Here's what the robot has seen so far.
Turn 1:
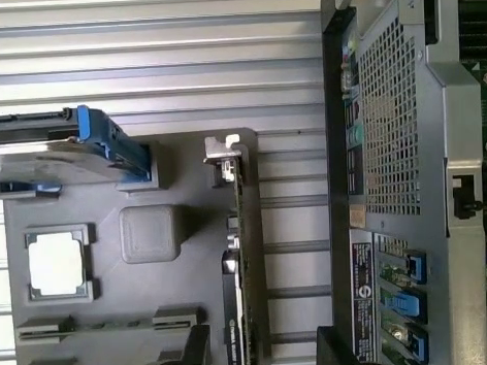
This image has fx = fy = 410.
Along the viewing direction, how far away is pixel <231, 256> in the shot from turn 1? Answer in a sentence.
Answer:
The camera is 10.7 inches from pixel <231, 256> in the shot from turn 1.
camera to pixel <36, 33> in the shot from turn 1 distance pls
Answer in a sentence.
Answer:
Pixel <36, 33> in the shot from turn 1 sits about 14.0 inches away.
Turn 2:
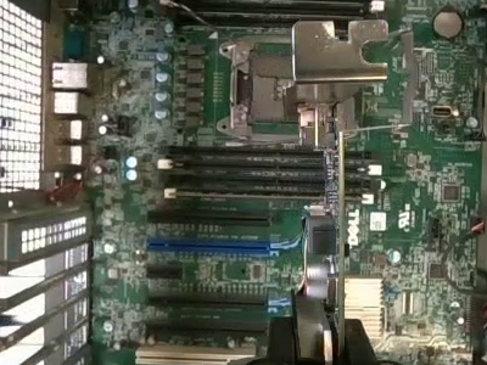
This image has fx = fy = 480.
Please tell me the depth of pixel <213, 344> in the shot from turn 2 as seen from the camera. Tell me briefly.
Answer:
Around 14.0 inches.
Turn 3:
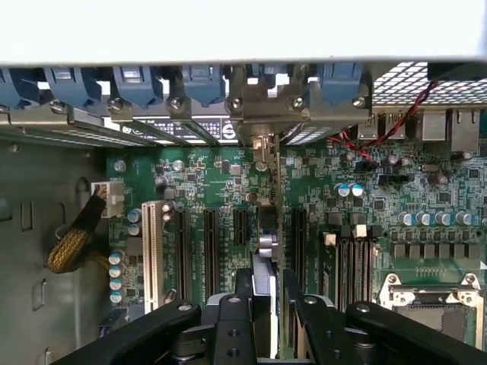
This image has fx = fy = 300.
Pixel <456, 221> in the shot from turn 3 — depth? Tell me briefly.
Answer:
About 8.2 inches.
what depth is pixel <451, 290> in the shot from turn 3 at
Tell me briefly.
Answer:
Somewhere near 8.2 inches.
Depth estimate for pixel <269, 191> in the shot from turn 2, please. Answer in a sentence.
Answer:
Its depth is about 13.6 inches.
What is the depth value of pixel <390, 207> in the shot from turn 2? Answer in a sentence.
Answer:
Pixel <390, 207> in the shot from turn 2 sits about 13.4 inches away.
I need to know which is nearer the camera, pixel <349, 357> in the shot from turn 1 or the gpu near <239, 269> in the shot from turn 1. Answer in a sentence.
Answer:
I'd say pixel <349, 357> in the shot from turn 1.
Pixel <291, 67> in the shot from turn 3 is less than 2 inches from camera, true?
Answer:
No
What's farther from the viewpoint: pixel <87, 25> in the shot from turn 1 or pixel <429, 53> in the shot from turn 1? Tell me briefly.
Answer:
Probably pixel <87, 25> in the shot from turn 1.
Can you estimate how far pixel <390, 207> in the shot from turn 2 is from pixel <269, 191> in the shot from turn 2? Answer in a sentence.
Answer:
I get 3.5 inches.
